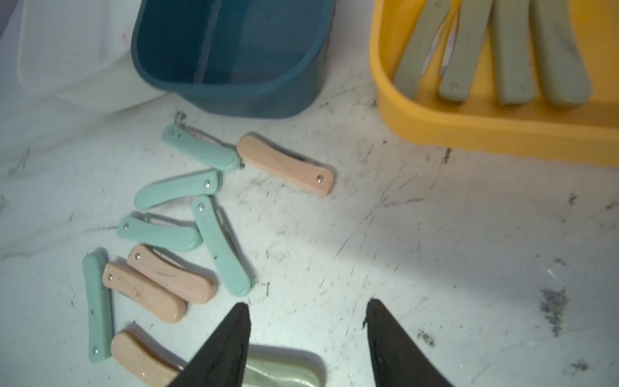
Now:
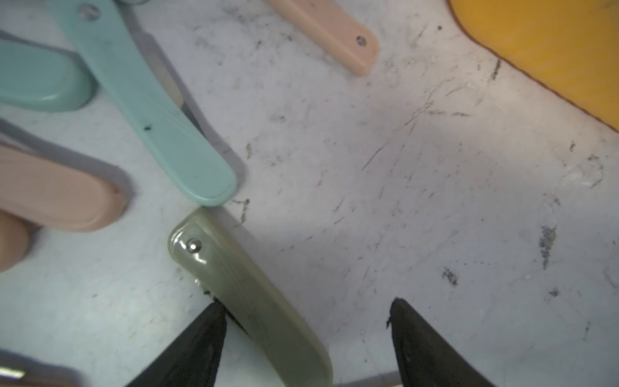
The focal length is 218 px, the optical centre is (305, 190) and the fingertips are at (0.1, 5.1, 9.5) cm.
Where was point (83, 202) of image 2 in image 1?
[200, 291]
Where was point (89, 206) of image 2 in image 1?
[202, 293]
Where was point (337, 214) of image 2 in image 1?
[321, 288]
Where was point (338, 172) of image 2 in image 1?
[320, 259]
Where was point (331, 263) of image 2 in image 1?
[321, 322]
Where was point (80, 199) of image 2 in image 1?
[199, 289]
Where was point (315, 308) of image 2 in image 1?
[313, 353]
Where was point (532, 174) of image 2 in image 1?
[513, 237]
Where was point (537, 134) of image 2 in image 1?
[512, 198]
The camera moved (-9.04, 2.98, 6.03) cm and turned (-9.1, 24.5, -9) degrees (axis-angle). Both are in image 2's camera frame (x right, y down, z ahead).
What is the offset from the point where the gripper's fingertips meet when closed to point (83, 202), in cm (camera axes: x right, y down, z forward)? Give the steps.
In image 1: (200, 291)
Lens distortion: small, but non-square pixels can throw off triangulation
Depth by eye: about 8.3 cm
Right of the camera = (x - centre x) * depth / focal length = (83 - 305) * 8.3 / 218 = -8.5 cm
Down from the camera = (y - centre y) * depth / focal length = (202 - 190) * 8.3 / 218 = 0.5 cm
Offset = (right, down, depth) - fingertips = (-8.5, 0.5, 8.3) - (0.1, 5.1, 9.5) = (-8.6, -4.6, -1.2) cm
Would the fingertips close on that exact spot? no
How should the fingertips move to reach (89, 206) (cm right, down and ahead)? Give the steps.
In image 1: (202, 293)
Lens distortion: small
With the camera's turn undone = (202, 293) rotated by (9.1, -24.5, 9) degrees = (42, 253)
Disparity in x = 42 - 89 = -47 px
Pixels from centre = 42 - 305 = -263 px
Depth = (focal length * move right - pixels from centre * move ahead) / disparity = (218 * (-9.04) - (-263) * 6.03) / (-47) = (-1970.72 - (-1585.89)) / (-47) = -384.83 / (-47) = 8.2 cm
Right of the camera = (x - centre x) * depth / focal length = (89 - 305) * 8.2 / 218 = -8.1 cm
Down from the camera = (y - centre y) * depth / focal length = (206 - 190) * 8.2 / 218 = 0.6 cm
Offset = (right, down, depth) - fingertips = (-8.1, 0.6, 8.2) - (0.1, 5.1, 9.5) = (-8.2, -4.5, -1.3) cm
Would the fingertips close on that exact spot? no
